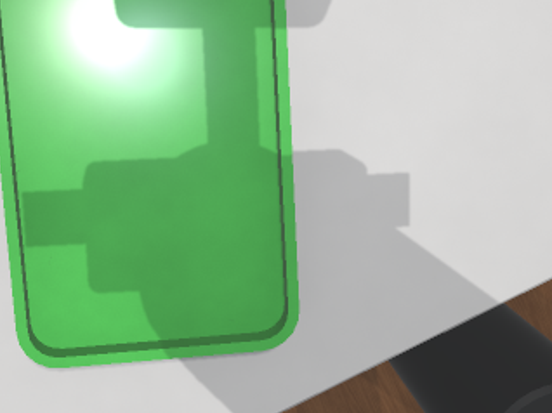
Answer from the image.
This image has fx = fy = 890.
> From this vantage point, how far off is the tray located at <144, 144>? (Unit: cm) Digits only.
43.1
> How far from the camera would you say point <127, 98> is? (Unit: cm) Digits only.
42.5
> Depth to point <387, 295>, please. (Unit: cm) Digits only.
47.1
> From where this photo was taken, how far away is point <257, 360>? (Unit: cm) Digits only.
46.8
> What depth would a depth sensor at the camera report for point <440, 167>? (Unit: cm) Digits only.
46.0
> distance camera point <551, 183>
(Unit: cm) Digits only.
47.1
